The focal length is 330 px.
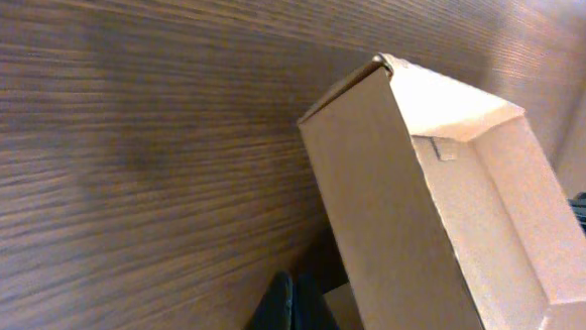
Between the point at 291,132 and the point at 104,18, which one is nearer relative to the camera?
the point at 104,18

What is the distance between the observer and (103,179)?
0.10m

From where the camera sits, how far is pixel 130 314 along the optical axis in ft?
0.39

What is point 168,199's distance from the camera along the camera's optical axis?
116mm

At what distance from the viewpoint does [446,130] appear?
0.660 feet

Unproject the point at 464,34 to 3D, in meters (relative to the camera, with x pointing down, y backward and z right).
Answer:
(-0.096, -0.237, 0.126)

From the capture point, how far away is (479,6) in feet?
0.80

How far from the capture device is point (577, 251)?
22.0 cm

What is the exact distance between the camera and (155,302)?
124mm

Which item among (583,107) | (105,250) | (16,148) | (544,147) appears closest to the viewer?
(16,148)

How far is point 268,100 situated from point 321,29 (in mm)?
40

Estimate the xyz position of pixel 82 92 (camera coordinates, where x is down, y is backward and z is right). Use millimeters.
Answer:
(-20, -90, -58)

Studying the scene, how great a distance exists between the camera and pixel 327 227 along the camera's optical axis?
18.7cm

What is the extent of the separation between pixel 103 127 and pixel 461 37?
9.50 inches

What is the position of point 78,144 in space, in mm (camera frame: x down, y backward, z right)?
(-6, -93, -61)

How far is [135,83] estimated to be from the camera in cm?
9.9

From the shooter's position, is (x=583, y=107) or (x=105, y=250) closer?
(x=105, y=250)

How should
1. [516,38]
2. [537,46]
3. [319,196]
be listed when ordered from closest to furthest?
1. [319,196]
2. [516,38]
3. [537,46]

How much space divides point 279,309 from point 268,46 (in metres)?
0.10

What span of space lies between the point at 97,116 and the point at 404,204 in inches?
3.70

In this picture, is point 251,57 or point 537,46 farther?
point 537,46

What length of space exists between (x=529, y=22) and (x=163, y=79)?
381 mm

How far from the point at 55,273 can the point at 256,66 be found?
0.310 feet
